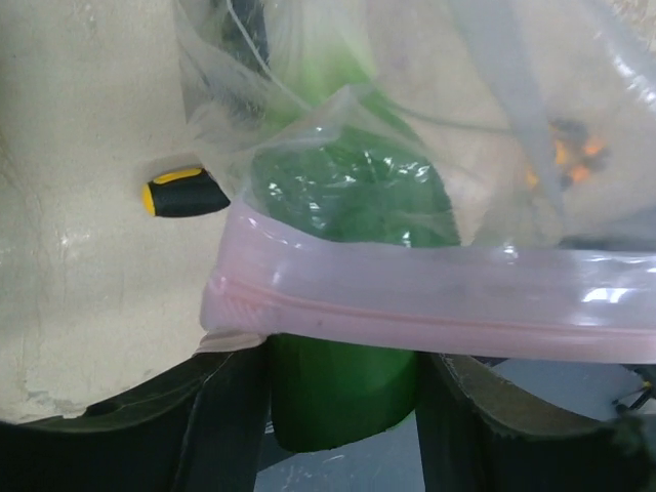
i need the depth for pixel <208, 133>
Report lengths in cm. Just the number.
29.0
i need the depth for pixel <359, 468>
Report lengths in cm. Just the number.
49.0
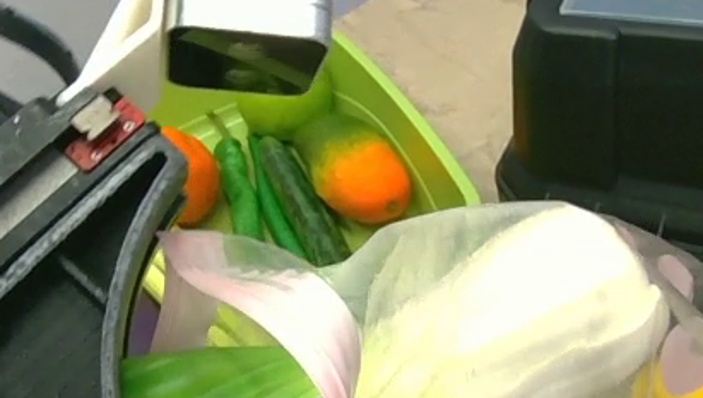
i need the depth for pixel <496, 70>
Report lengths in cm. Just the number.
64.9
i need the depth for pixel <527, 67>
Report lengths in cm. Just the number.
34.0
